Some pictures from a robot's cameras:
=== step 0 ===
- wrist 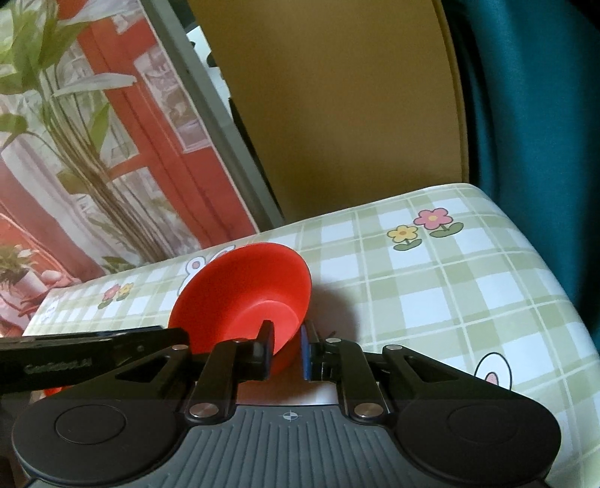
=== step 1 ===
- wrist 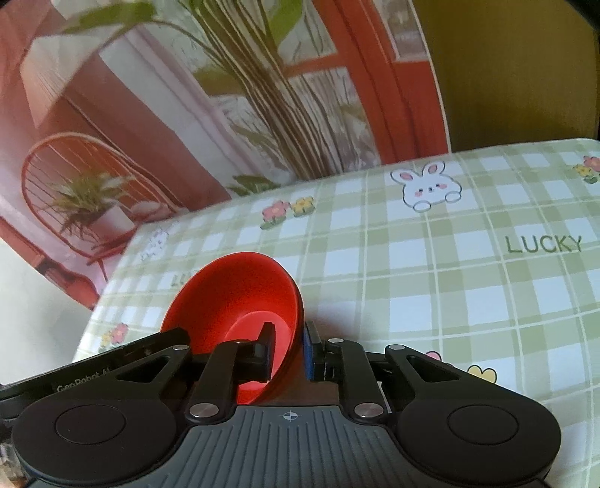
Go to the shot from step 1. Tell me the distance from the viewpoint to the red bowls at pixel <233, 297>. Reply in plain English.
The camera is separated from the red bowls at pixel <233, 297> by 233 mm.

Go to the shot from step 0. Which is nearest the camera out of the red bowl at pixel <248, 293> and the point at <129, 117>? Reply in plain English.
In the comparison between the red bowl at pixel <248, 293> and the point at <129, 117>, the closer to the camera is the red bowl at pixel <248, 293>.

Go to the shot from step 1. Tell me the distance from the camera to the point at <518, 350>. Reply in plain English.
The distance from the camera to the point at <518, 350> comes out to 146 mm.

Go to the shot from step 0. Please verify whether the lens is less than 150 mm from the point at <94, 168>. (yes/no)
no

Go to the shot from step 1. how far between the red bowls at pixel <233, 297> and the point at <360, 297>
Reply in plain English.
The red bowls at pixel <233, 297> and the point at <360, 297> are 111 mm apart.

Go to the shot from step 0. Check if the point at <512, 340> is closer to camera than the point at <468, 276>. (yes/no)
yes

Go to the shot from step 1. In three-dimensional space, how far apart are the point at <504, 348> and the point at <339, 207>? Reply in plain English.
Going straight from the point at <504, 348> to the point at <339, 207> covers 245 mm.

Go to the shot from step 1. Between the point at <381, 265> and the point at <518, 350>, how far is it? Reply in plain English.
From the point at <518, 350> to the point at <381, 265> it is 148 mm.

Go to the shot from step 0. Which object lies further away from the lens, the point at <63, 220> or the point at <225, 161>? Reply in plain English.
From the camera's viewpoint, the farther of the point at <63, 220> and the point at <225, 161> is the point at <63, 220>.

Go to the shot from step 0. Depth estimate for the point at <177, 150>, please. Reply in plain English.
The point at <177, 150> is at a depth of 329 mm.

